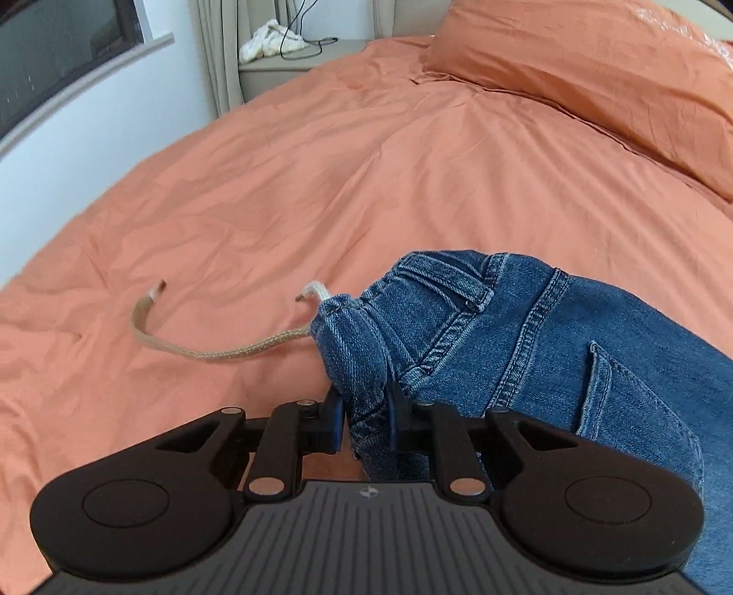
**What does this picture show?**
A black two-fingered gripper is at a piece of blue denim clothing with a beige cord, lying on a bed with an orange cover and pillow.

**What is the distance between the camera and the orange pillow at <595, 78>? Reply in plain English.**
Around 36 centimetres.

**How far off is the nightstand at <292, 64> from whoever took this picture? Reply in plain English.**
It's roughly 81 centimetres from the lens.

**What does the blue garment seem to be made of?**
It seems to be made of denim.

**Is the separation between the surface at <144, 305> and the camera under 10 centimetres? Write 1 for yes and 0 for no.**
0

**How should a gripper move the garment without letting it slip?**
Hold a bunched fold of the fabric firmly and lift it slowly.

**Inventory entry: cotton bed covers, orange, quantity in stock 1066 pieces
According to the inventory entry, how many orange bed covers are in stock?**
1066 pieces

